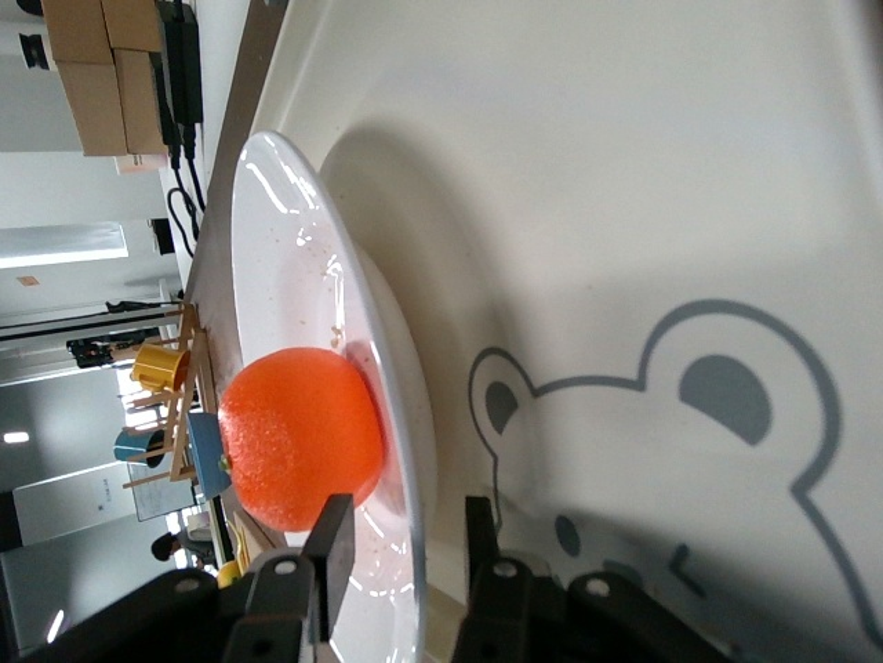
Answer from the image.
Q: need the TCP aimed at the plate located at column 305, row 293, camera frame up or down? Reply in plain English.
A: Looks like up.
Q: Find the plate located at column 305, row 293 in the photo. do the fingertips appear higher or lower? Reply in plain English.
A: The fingertips are lower in the photo.
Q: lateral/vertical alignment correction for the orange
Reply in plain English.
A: That's 4.3 centimeters left and 1.6 centimeters up.
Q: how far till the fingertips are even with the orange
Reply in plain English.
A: The orange: 4.0 centimeters.
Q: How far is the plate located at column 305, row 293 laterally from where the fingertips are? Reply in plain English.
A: My estimate is 5.5 centimeters left.
